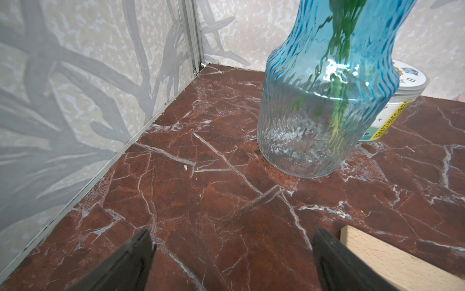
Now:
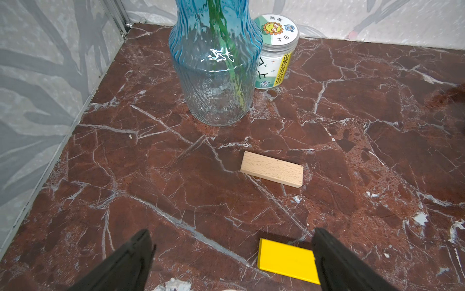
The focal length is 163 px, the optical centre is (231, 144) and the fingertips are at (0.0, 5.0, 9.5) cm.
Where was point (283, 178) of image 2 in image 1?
out of view
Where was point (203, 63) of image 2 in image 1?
[315, 84]
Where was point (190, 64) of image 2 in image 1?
[295, 84]
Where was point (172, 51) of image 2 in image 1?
[272, 69]
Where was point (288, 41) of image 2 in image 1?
[415, 84]
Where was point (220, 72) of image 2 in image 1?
[335, 101]
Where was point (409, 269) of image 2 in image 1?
out of view
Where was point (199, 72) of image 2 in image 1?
[306, 96]
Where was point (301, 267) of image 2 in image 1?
out of view
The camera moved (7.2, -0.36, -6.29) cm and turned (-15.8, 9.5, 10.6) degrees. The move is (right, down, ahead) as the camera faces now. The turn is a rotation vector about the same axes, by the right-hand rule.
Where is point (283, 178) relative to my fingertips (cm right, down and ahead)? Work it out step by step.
In image 1: out of view, so can't triangulate
Depth ≈ 23.5 cm
Right of the camera ≈ 7.5 cm
Down from the camera ≈ 4.5 cm
Offset = (right, down, depth) − fingertips = (7.5, 4.5, 23.5) − (0.0, 5.0, 9.5) = (7.5, -0.5, 14.0) cm
Between the fingers? no
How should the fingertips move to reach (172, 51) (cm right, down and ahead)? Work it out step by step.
In image 1: (272, 69)
Lens distortion: small
With the camera's turn undone = (272, 69) rotated by (15.8, -9.5, -10.6) degrees = (228, 2)
Parallax in x = 228 − 172 = 56 px
Pixels from centre = 228 − 231 = -3 px
Depth = (focal length × move right − pixels from centre × move ahead) / parallax = (163 × 7.2 − (-3) × (-6.29)) / 56 = (1173.6 − 18.87) / 56 = 1154.73 / 56 = 20.6 cm
Right of the camera ≈ -7.5 cm
Down from the camera ≈ -11.1 cm
Offset = (right, down, depth) − fingertips = (-7.5, -11.1, 20.6) − (0.0, 5.0, 9.5) = (-7.5, -16.1, 11.1) cm
Between the fingers? no
